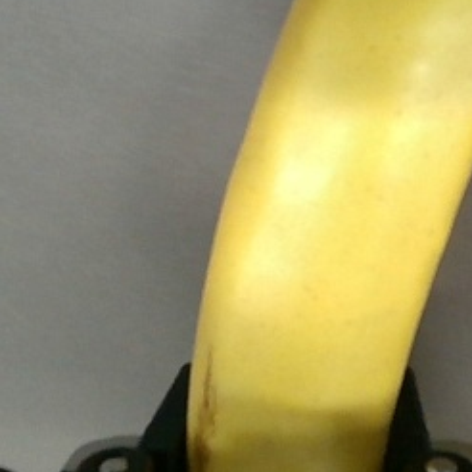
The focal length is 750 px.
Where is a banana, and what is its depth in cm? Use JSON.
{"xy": [380, 91], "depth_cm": 11.1}
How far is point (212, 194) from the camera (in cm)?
16.1
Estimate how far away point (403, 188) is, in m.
0.114
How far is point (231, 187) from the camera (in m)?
0.124
